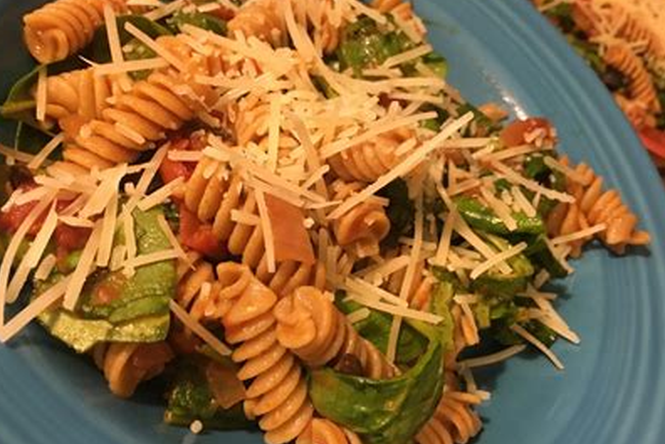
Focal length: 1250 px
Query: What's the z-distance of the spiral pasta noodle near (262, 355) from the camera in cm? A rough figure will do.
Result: Approx. 31cm
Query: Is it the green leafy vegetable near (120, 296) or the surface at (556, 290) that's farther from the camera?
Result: The surface at (556, 290)
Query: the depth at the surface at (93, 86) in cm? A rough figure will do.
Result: Approx. 34cm
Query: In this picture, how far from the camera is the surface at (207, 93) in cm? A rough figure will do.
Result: Approx. 34cm
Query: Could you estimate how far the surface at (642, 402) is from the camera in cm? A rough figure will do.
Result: Approx. 35cm
